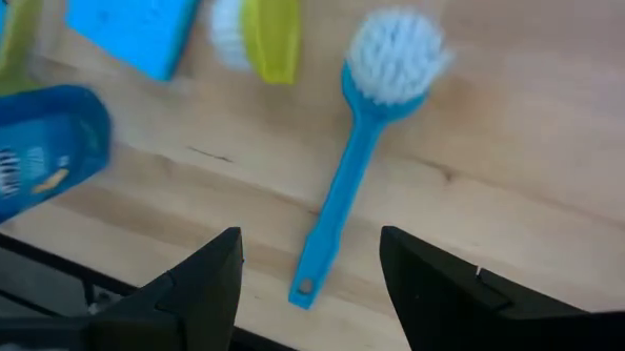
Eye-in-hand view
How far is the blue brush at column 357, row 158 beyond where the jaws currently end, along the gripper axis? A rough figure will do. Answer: 8cm in the pointing direction.
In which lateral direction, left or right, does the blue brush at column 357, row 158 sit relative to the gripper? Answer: Right.
